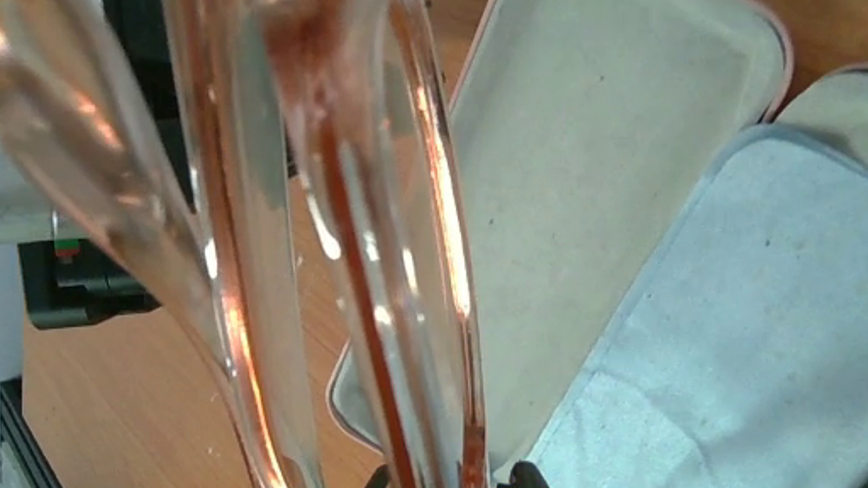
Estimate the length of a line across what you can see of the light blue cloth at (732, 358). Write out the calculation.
Real size ≈ 6.3 cm
Endpoints: (642, 269), (860, 483)
Apparent size = √((860 - 642)² + (483 - 269)²) = 305 px
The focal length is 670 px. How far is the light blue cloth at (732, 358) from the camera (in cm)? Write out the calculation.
Depth = focal length × real size / apparent size = 670 × 6.3 / 305 = 13.8 cm
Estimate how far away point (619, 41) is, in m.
0.163
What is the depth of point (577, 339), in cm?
18.6
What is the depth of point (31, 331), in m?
0.628
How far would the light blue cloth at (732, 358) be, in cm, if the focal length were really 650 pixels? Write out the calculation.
Depth = focal length × real size / apparent size = 650 × 6.3 / 305 = 13.4 cm
